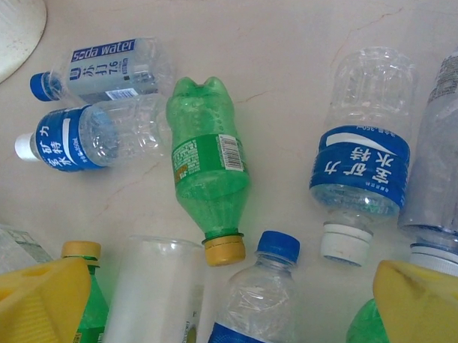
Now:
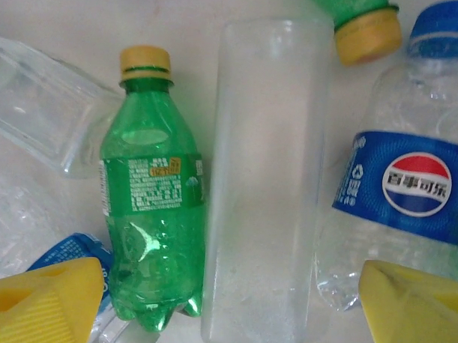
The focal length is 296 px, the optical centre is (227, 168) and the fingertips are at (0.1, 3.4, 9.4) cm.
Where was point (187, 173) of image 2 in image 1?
out of view
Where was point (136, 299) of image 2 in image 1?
out of view
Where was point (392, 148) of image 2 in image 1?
[222, 339]
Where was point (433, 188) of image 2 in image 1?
out of view
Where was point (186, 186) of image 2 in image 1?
out of view
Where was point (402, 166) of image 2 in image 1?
out of view
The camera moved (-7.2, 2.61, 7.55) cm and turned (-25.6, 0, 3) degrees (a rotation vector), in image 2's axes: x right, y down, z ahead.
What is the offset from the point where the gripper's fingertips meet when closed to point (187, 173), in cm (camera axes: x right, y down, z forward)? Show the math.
Same point in image 1: out of view, so can't triangulate
Depth by eye ≈ 16.2 cm
Right of the camera = (x - centre x) * depth / focal length = (187 - 227) * 16.2 / 296 = -2.2 cm
Down from the camera = (y - centre y) * depth / focal length = (173 - 168) * 16.2 / 296 = 0.3 cm
Offset = (right, down, depth) - fingertips = (-2.2, 0.3, 16.2) - (0.1, 3.4, 9.4) = (-2.3, -3.1, 6.8) cm
If I closed now, would that point be between the fingertips? no
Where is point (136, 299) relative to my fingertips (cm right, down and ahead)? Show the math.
Same point in image 1: out of view, so can't triangulate
Depth by eye ≈ 16.2 cm
Right of the camera ≈ -5.1 cm
Down from the camera ≈ 7.3 cm
Offset = (right, down, depth) - fingertips = (-5.1, 7.3, 16.2) - (0.1, 3.4, 9.4) = (-5.2, 3.9, 6.8) cm
If I closed now, would that point be between the fingertips? no
